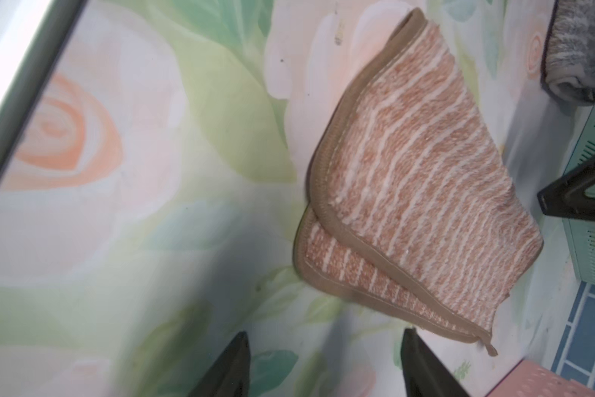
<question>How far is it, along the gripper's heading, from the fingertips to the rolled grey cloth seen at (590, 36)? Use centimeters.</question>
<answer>18.8 centimeters</answer>
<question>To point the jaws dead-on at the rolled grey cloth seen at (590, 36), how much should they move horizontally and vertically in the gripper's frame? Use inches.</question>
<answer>right by 9.0 inches; up by 4.0 inches</answer>
